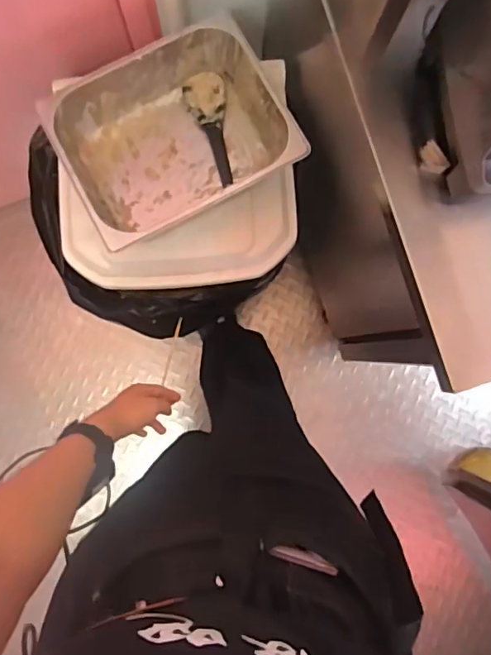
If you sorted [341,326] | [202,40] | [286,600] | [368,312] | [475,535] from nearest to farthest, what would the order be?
1. [286,600]
2. [202,40]
3. [368,312]
4. [341,326]
5. [475,535]

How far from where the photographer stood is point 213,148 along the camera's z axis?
834 mm

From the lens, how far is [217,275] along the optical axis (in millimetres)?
839

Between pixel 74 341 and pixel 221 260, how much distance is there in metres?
0.70

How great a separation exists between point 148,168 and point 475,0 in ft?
1.65

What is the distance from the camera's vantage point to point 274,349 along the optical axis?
138.3 cm

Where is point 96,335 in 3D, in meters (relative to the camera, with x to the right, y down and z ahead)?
(-0.411, 0.021, 1.374)

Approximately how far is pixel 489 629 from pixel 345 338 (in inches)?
33.51

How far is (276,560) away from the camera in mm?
463

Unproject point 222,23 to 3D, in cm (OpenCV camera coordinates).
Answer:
(-3.7, -45.2, 76.7)

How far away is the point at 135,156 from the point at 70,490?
0.56m

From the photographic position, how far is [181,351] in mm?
1392

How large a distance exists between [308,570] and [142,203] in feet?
1.95

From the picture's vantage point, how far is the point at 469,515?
1.29m

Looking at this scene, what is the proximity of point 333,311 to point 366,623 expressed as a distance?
0.80 metres

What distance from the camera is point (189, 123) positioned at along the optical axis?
83.7cm

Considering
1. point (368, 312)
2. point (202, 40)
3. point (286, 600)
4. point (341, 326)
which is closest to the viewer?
point (286, 600)

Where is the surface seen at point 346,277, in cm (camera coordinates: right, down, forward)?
(19.6, -9.9, 103.8)

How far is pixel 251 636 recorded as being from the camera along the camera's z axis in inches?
11.21

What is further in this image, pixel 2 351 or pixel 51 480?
pixel 2 351

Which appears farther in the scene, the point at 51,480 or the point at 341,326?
the point at 341,326

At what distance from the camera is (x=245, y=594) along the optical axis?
0.41 meters

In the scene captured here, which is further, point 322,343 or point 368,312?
point 322,343
